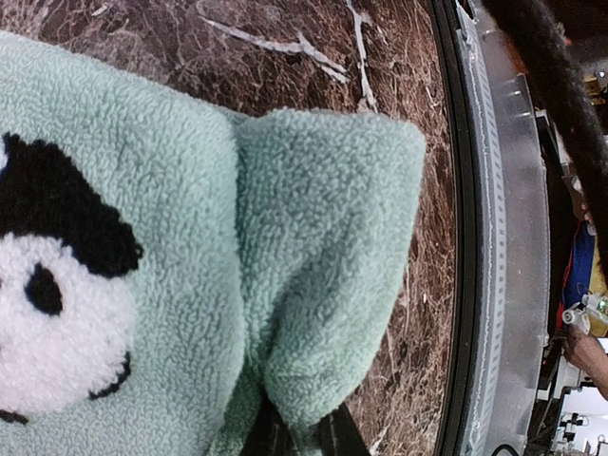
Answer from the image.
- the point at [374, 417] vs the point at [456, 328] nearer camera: The point at [374, 417].
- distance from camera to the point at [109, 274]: 5.8 centimetres.
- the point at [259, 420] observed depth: 6.8 centimetres.
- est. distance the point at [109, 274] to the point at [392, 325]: 13.0 centimetres.
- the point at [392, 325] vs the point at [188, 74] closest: The point at [188, 74].
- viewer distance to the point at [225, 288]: 6.6 centimetres.
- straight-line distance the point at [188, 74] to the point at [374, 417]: 16.5 centimetres.
